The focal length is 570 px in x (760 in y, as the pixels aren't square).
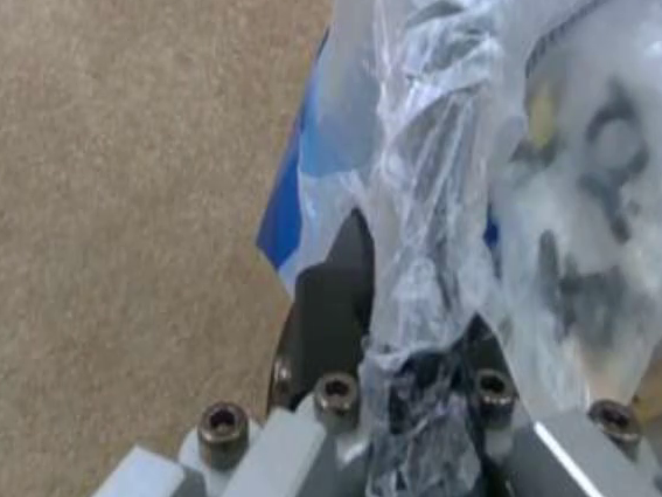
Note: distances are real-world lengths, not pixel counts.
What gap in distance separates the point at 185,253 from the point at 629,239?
1.012ft

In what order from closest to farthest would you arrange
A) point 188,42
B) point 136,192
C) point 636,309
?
point 636,309
point 136,192
point 188,42

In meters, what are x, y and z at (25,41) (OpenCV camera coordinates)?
(-0.243, -0.123, 0.447)

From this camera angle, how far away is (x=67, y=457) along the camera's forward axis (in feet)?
1.136

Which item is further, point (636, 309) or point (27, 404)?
point (27, 404)

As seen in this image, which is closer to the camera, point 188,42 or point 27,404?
point 27,404

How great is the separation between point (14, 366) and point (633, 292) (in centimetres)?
35.4

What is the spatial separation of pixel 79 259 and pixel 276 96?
0.582 ft

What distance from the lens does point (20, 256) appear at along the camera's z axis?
38.5 centimetres

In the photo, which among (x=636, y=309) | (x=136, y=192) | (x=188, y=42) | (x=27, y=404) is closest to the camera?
(x=636, y=309)

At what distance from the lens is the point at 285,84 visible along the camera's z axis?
1.539 feet

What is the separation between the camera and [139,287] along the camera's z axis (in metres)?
0.391

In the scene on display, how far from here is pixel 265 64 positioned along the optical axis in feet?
1.552

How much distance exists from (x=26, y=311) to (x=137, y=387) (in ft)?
0.279

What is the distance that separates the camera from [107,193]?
412 millimetres

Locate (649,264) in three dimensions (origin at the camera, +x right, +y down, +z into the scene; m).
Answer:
(0.089, 0.003, 0.159)

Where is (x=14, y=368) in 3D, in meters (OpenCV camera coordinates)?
(-0.203, 0.058, 0.360)

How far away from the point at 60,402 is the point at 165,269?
93mm

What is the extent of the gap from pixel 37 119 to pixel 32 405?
166 mm

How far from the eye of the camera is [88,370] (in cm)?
36.6

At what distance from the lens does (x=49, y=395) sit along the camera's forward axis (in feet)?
1.172

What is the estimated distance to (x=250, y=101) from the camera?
458 millimetres
